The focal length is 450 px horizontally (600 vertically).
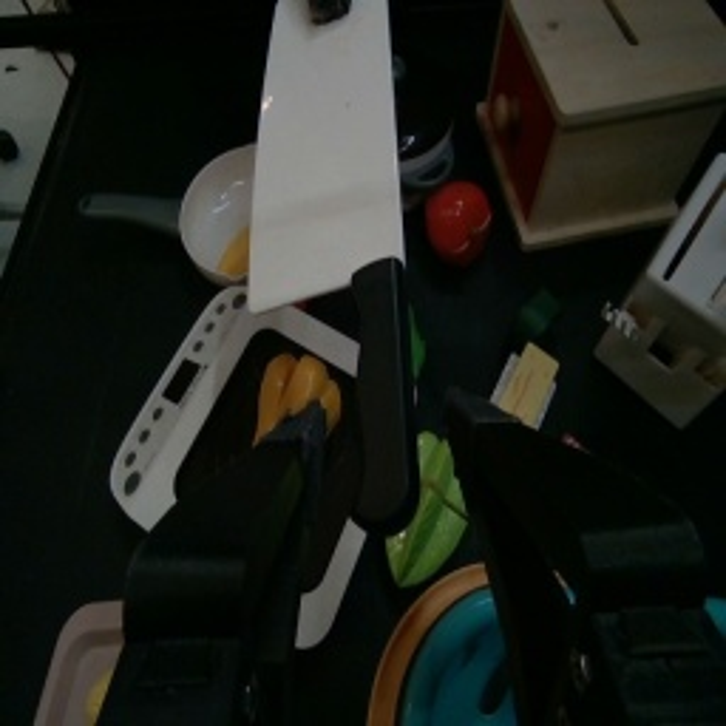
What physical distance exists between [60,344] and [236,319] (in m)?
0.165

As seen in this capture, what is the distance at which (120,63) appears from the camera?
0.572 m

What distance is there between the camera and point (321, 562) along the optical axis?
30.3 cm

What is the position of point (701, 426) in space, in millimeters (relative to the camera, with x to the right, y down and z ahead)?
(270, 40, 353)

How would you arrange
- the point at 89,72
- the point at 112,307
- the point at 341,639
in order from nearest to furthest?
the point at 341,639, the point at 112,307, the point at 89,72

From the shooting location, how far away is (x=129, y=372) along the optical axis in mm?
383

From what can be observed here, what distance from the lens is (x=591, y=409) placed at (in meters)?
0.361

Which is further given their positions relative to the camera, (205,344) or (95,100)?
(95,100)

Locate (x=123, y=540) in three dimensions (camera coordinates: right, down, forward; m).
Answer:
(-0.178, 0.099, 0.326)

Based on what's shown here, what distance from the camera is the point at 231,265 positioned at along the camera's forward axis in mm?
399

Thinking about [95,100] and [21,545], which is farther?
[95,100]

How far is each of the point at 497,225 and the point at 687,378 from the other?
0.634 ft

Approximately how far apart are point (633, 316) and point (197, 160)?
17.40 inches

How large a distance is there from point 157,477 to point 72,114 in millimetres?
399

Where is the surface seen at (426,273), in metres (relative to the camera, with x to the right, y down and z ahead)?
(0.058, -0.062, 0.421)

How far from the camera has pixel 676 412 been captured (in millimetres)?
347

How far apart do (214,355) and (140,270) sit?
4.98 inches

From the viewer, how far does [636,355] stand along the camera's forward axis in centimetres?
34.7

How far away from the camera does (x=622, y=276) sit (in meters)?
0.417

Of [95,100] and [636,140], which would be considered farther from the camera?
[95,100]

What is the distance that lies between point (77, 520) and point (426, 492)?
261 mm

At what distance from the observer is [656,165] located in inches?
15.42

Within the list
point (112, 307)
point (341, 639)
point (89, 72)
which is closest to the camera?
point (341, 639)
